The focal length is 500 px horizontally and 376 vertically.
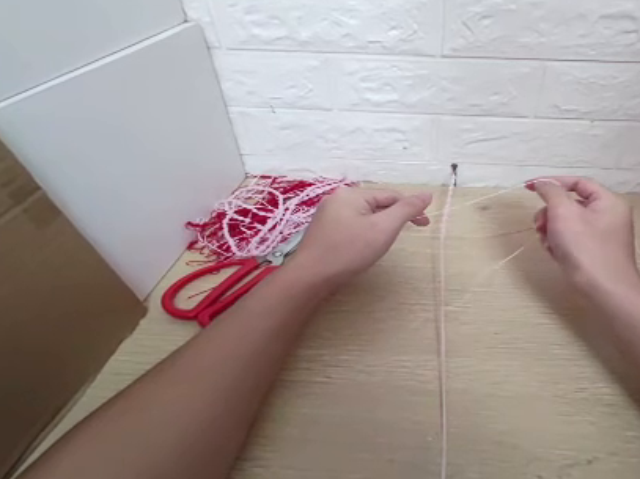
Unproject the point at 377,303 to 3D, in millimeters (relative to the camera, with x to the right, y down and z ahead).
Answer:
(50, 68, 417)

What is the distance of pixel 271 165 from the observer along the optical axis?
0.584 metres

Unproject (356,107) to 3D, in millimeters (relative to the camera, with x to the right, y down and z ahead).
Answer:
(38, -175, 485)

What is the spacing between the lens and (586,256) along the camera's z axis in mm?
296

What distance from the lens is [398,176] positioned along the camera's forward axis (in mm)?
552

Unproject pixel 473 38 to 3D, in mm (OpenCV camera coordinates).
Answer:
(132, -233, 393)

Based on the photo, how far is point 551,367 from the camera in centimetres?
34.0

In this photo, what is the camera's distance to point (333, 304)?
16.66 inches

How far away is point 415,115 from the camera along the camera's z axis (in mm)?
475

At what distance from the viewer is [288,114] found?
1.696 ft

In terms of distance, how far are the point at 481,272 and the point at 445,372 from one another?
0.117 meters

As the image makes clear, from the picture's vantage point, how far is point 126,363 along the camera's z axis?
0.401 m

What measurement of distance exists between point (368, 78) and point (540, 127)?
7.23 inches

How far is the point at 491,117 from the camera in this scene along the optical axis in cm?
45.6
